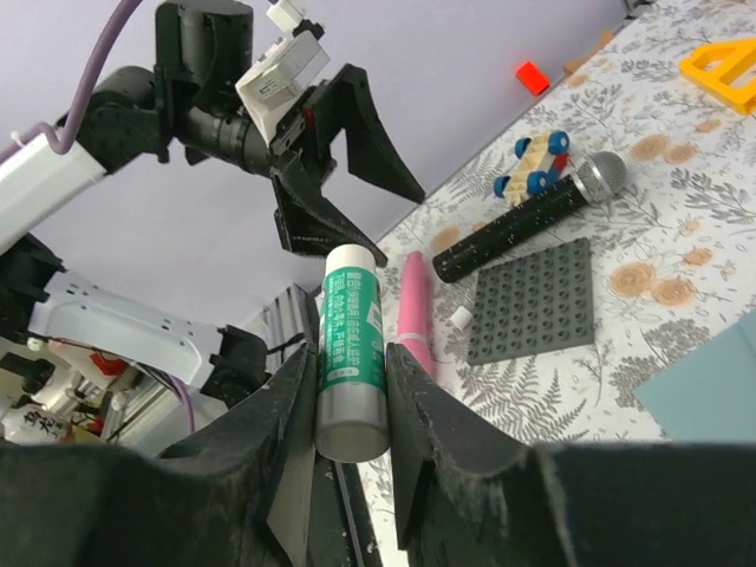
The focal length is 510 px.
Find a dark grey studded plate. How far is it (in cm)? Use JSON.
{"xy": [533, 310], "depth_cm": 51.3}
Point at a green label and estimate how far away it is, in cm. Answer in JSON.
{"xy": [352, 310], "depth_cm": 15.0}
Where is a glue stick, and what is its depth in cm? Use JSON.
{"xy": [352, 422], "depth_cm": 12.2}
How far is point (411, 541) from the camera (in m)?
0.090
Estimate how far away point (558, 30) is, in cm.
80.5
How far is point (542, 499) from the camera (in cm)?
3.4
